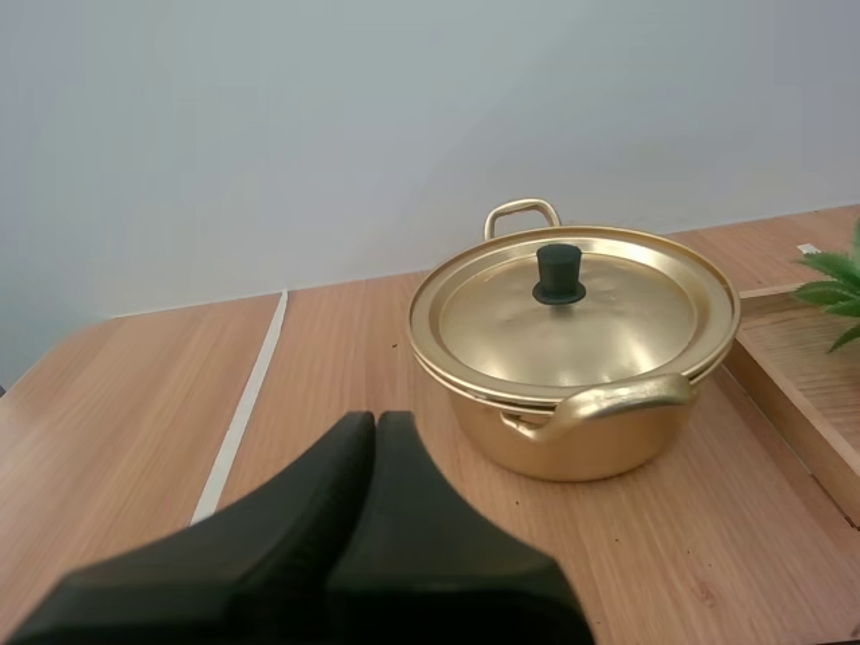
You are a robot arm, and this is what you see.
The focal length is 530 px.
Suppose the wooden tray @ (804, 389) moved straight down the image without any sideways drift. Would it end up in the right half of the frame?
yes

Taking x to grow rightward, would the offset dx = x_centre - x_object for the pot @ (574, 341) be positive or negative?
negative

